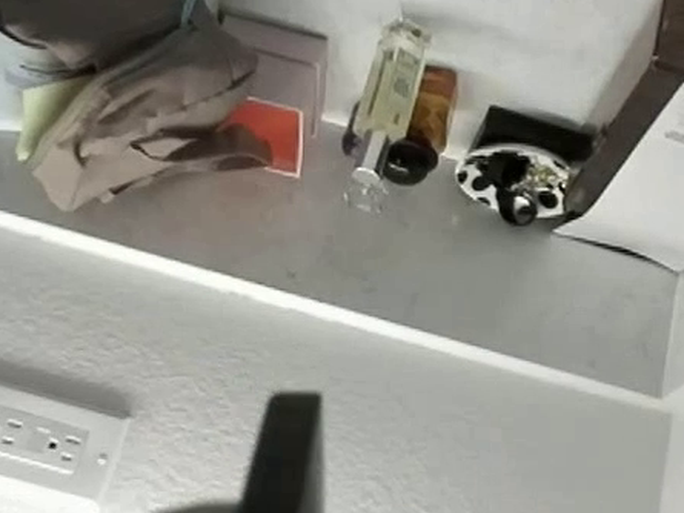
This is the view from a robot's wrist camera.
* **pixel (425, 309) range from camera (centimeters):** 85.9
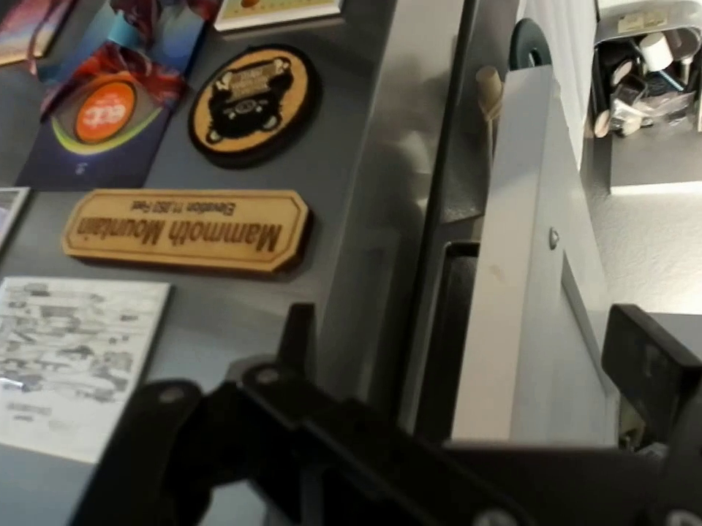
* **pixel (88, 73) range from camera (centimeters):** 26.6
